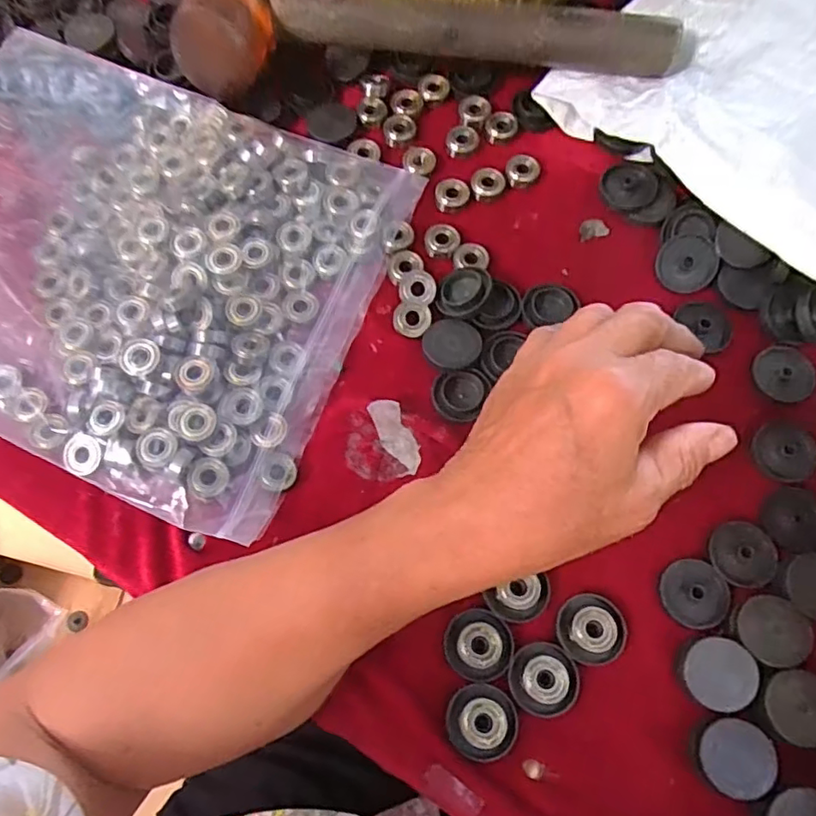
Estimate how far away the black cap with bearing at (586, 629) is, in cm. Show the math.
Edge pixels: (590, 593), (590, 665)
Actual size ≈ 3.6 cm
Size in the image = 665 − 593 = 72 px
Focal length ≈ 580 px
Distance = focal length × actual size ÷ size in the image = 580 × 3.6 ÷ 72 = 29.0 cm
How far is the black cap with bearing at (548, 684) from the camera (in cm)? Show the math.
Edge pixels: (544, 642), (544, 717)
Actual size ≈ 3.6 cm
Size in the image = 717 − 642 = 75 px
Distance = focal length × actual size ÷ size in the image = 580 × 3.6 ÷ 75 = 27.8 cm
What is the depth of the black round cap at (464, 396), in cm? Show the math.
Edge pixels: (431, 391), (489, 391)
Actual size ≈ 3.3 cm
Size in the image = 489 − 431 = 58 px
Distance = focal length × actual size ÷ size in the image = 580 × 3.3 ÷ 58 = 33.0 cm
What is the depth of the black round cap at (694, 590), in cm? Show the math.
Edge pixels: (658, 593), (731, 593)
Actual size ≈ 3.7 cm
Size in the image = 731 − 658 = 73 px
Distance = focal length × actual size ÷ size in the image = 580 × 3.7 ÷ 73 = 29.4 cm
